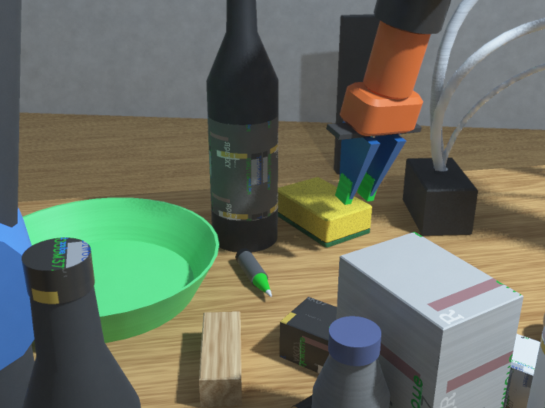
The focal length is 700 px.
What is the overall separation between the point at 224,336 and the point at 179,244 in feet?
0.66

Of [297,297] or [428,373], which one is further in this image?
[297,297]

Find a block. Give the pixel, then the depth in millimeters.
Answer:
(220,360), 566 millimeters

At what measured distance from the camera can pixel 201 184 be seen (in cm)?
291.9

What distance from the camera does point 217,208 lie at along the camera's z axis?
2.540 ft

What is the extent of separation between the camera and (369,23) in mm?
2758

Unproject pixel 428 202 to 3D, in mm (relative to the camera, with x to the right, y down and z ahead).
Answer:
(178, -2, 799)

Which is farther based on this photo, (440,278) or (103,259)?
(103,259)

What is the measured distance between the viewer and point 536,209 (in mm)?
885

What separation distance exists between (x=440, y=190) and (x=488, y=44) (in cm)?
16.8

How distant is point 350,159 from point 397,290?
0.29m

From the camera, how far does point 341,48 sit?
2794mm

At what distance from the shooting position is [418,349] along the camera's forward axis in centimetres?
39.8

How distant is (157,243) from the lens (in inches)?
31.12

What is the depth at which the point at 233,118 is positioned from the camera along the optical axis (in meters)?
0.72

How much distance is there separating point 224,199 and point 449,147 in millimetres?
271

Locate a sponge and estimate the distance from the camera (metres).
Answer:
(323, 212), 0.794 metres

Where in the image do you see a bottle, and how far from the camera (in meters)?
[243,127], 0.719 meters

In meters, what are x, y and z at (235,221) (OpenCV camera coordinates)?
(-0.040, 0.019, 0.767)

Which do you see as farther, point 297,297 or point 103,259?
point 103,259
